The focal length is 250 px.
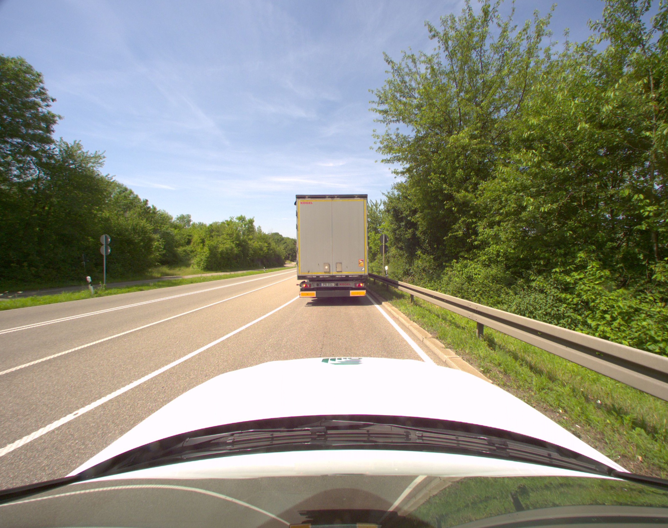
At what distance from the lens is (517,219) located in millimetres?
6510

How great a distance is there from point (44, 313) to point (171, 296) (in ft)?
13.8

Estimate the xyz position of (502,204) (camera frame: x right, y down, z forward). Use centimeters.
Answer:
(408, -143, 622)

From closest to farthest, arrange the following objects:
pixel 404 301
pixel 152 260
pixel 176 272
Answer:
pixel 404 301 → pixel 152 260 → pixel 176 272

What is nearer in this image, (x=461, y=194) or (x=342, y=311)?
(x=461, y=194)

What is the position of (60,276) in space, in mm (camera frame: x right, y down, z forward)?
(-20657, 1021, 18565)

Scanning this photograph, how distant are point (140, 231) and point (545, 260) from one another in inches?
1315

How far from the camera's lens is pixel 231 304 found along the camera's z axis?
31.1 ft

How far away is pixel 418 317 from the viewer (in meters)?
6.46

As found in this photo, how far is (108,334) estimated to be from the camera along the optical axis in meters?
5.55

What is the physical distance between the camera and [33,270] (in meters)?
16.8

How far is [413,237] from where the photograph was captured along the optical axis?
16.1 meters

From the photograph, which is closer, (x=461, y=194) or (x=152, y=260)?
(x=461, y=194)

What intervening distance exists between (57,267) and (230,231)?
3738 centimetres

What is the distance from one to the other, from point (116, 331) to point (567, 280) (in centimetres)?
1014

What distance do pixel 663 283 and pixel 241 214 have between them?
70703 mm

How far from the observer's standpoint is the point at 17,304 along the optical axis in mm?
9733

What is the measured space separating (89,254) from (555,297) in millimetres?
31620

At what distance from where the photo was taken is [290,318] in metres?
7.09

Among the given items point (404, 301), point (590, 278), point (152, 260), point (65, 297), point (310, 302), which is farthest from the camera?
point (152, 260)

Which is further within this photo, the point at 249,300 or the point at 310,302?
the point at 249,300

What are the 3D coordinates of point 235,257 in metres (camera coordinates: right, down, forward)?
(-21.98, -0.99, 53.03)

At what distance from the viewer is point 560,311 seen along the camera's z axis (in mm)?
5361
